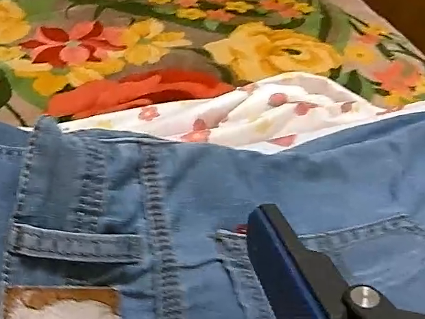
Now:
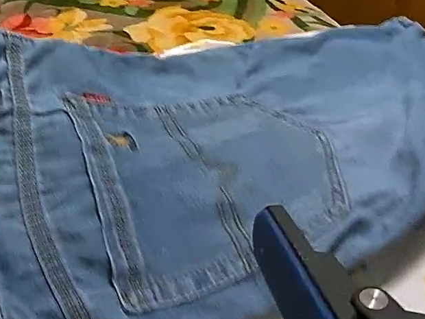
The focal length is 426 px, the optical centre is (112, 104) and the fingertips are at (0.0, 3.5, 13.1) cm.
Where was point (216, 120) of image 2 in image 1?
[380, 256]
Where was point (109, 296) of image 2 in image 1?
out of view
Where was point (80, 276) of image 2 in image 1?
out of view
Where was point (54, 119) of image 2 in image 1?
[208, 276]
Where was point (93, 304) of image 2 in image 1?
out of view
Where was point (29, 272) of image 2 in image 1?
out of view
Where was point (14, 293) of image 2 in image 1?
out of view
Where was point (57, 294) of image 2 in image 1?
out of view
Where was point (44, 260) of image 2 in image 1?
out of view
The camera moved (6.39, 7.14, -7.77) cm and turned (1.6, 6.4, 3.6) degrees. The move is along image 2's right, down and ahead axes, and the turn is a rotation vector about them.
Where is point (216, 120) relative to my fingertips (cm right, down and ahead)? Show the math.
Same point in image 1: (380, 256)
Lens distortion: too large to triangulate
Depth by eye ≈ 29.2 cm
Right of the camera ≈ 7.3 cm
Down from the camera ≈ 1.1 cm
From the fingertips = (right, down, depth) − fingertips = (7.3, 1.1, 29.2) − (0.0, 3.5, 13.1) = (7.3, -2.4, 16.1) cm
Between the fingers? no
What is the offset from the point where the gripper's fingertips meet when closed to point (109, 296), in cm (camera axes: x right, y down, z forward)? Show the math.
Same point in image 1: out of view, so can't triangulate
Depth by eye ≈ 18.8 cm
Right of the camera ≈ -0.1 cm
Down from the camera ≈ 9.1 cm
From the fingertips = (right, down, depth) − fingertips = (-0.1, 9.1, 18.8) − (0.0, 3.5, 13.1) = (-0.1, 5.6, 5.7) cm
Between the fingers? no
